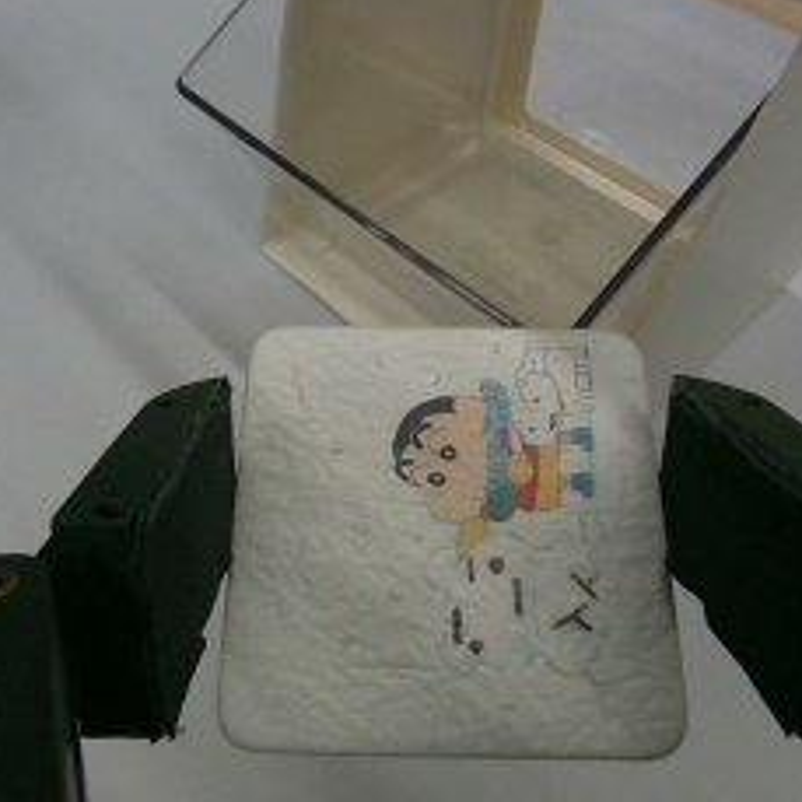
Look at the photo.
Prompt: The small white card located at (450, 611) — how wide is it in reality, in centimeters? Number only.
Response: 5

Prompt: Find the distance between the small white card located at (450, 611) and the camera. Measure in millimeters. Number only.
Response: 83

